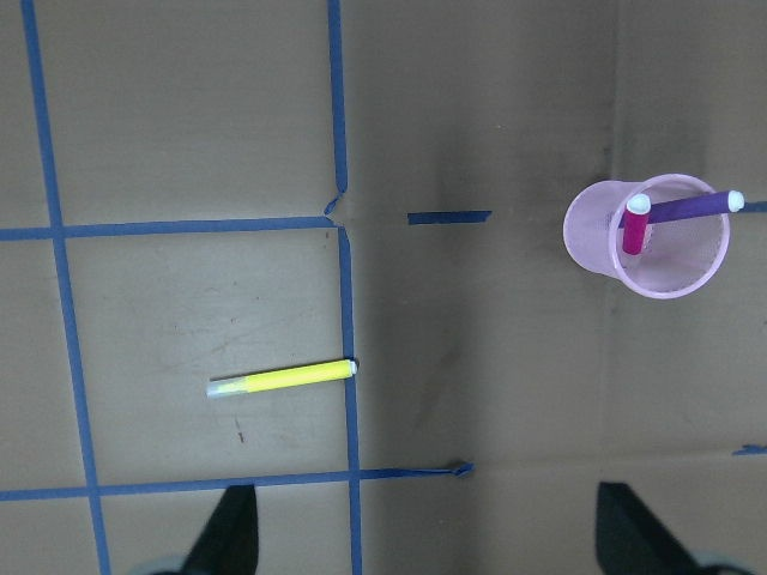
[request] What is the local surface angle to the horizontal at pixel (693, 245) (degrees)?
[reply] 86
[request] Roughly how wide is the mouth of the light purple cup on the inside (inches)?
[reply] 3.3
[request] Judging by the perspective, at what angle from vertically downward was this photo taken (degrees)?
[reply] 11
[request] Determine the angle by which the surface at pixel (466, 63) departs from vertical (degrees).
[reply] 90
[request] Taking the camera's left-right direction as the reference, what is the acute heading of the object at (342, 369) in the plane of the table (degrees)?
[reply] 8
